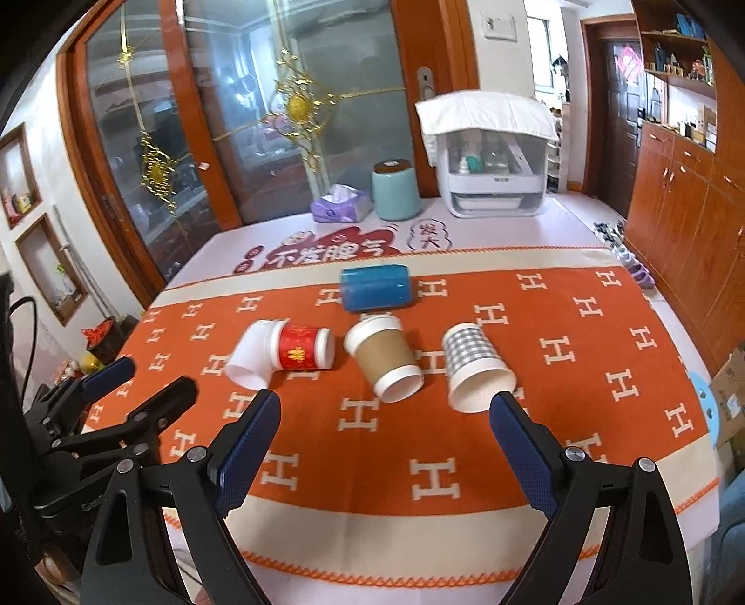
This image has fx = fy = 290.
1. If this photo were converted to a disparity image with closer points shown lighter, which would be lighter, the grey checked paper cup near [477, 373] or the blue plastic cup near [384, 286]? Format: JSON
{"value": "the grey checked paper cup"}
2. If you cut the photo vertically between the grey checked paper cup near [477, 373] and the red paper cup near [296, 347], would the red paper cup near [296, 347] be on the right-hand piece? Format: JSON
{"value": "no"}
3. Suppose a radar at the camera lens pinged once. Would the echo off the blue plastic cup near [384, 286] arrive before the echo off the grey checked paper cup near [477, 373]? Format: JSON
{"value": "no"}
